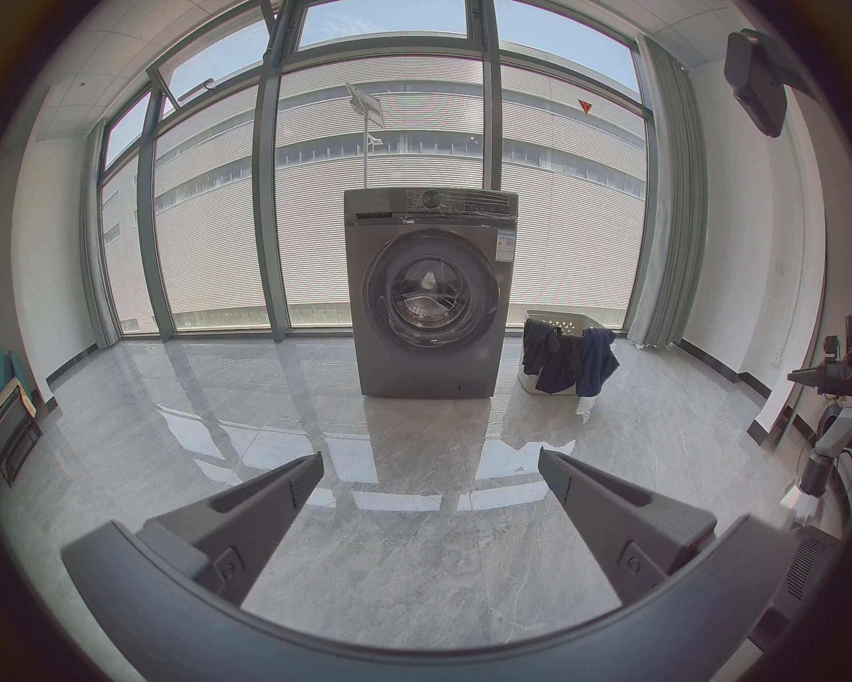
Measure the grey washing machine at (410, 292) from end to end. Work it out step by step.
Actual span ≈ 58.3 cm
Edge pixels: (350, 292), (509, 294)
Span in the image = sqrt((509 - 350)^2 + (294 - 292)^2) = 159 px
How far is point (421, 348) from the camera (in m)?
0.88
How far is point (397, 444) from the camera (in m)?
0.79
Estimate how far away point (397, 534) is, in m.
0.49
